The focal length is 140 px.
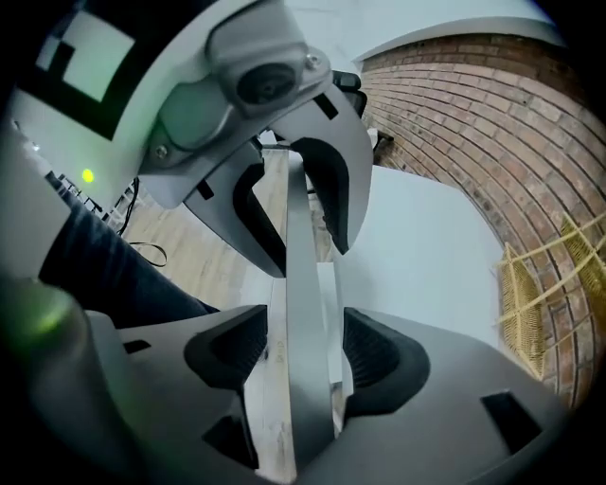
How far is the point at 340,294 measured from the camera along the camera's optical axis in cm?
15.6

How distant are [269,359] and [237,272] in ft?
1.926

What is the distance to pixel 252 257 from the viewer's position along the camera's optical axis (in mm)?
114

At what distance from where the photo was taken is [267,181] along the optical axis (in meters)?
1.603

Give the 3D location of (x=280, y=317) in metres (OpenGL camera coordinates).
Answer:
(-0.143, -0.462, -0.799)

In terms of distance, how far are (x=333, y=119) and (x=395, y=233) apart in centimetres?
19.9

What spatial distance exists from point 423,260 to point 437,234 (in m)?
0.049

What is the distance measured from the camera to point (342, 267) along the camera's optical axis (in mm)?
175

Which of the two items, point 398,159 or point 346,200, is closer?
point 346,200

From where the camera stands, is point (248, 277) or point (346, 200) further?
point (248, 277)

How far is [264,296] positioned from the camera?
858 mm

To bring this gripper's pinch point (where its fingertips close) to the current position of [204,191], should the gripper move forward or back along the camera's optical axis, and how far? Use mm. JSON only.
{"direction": "back", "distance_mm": 23}

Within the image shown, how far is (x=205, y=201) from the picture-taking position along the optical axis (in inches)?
3.33

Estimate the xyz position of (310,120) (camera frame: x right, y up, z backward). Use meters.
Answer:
(0.003, 0.072, -0.071)

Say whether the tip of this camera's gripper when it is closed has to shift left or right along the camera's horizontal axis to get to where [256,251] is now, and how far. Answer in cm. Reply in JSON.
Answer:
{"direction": "left", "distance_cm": 3.2}

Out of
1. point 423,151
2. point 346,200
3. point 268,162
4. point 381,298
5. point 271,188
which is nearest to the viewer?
point 346,200

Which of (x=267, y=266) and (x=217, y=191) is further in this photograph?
(x=267, y=266)

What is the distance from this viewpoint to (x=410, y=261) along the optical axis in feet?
0.599

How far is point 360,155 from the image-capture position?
90 millimetres

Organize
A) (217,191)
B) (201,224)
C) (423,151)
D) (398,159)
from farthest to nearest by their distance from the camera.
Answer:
(201,224), (398,159), (423,151), (217,191)

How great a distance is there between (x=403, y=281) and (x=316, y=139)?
19.1cm

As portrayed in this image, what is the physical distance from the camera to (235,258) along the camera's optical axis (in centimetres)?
99.2

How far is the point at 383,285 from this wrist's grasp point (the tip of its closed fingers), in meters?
0.120

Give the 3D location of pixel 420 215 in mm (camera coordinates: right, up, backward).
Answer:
(198, 44, -204)

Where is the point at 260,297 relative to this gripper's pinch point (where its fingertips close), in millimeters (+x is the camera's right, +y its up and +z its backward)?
(-268, -305, -744)

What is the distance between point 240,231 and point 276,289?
0.863m

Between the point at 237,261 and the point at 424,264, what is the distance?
1044 mm
